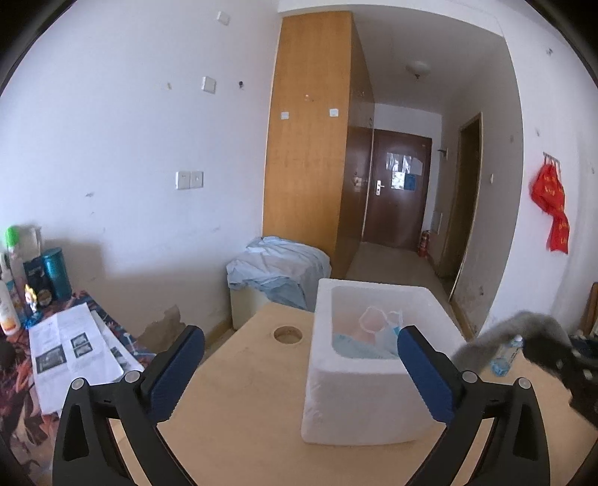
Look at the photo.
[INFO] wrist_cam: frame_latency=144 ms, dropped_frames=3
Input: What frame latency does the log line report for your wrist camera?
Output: The log reports a frame latency of 144 ms.
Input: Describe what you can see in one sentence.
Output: A white foam box stands on a light wooden table in a white-walled room, with a tall wooden cabinet and a hallway leading to a dark door behind it.
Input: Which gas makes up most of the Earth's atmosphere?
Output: Nitrogen
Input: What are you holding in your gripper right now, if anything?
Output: Nothing
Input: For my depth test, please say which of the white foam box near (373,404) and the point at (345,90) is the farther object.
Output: The point at (345,90)
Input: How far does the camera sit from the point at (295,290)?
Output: Approx. 126 cm
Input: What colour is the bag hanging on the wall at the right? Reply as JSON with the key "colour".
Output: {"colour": "red"}
